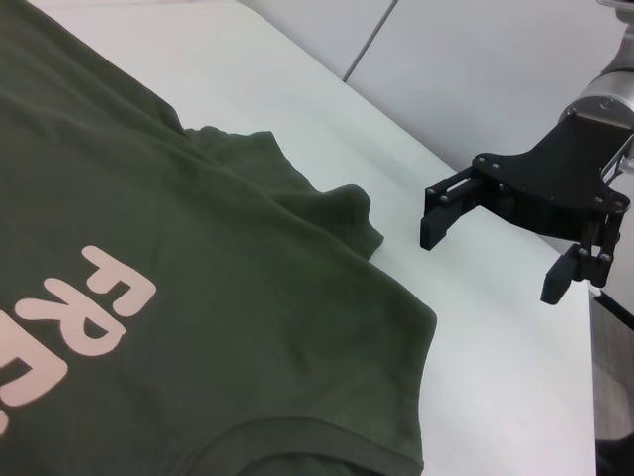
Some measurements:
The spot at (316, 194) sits 49.5cm from the camera.
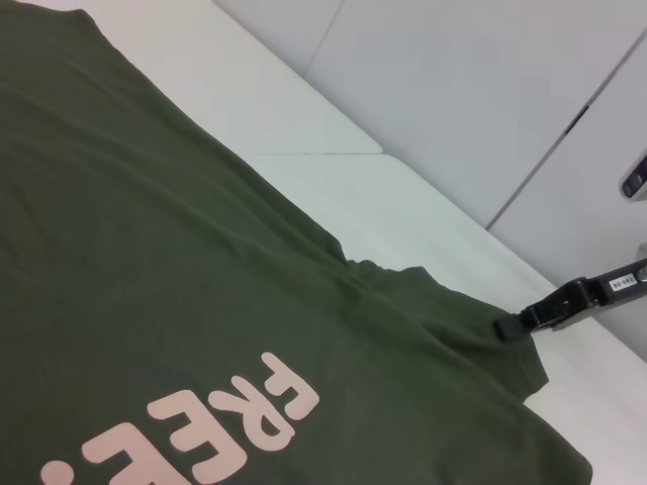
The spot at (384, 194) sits 75.0cm from the camera.
